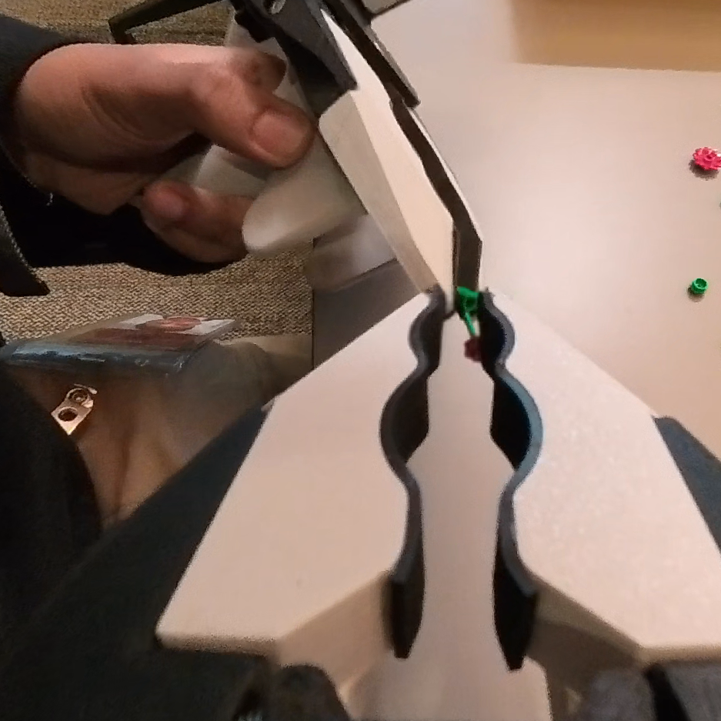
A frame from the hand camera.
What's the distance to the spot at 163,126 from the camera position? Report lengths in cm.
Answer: around 21.0cm
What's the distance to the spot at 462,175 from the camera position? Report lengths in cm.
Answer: around 28.6cm
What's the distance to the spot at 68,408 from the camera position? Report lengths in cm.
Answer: around 28.9cm
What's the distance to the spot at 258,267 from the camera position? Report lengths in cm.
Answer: around 109.5cm
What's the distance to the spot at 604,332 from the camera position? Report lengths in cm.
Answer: around 24.2cm
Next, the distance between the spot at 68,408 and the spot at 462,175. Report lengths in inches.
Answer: around 7.9in
